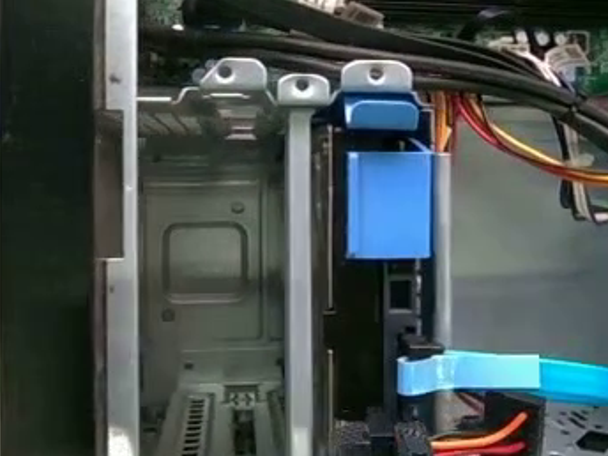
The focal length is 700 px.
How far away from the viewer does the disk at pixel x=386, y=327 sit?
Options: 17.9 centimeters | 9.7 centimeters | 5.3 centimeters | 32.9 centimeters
17.9 centimeters
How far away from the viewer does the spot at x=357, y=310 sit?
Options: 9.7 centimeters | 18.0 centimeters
18.0 centimeters
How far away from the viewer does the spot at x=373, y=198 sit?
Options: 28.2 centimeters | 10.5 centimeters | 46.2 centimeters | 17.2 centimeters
17.2 centimeters
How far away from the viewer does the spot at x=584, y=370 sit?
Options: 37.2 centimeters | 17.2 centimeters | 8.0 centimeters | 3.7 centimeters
17.2 centimeters
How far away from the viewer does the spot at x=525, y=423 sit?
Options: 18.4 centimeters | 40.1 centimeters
18.4 centimeters
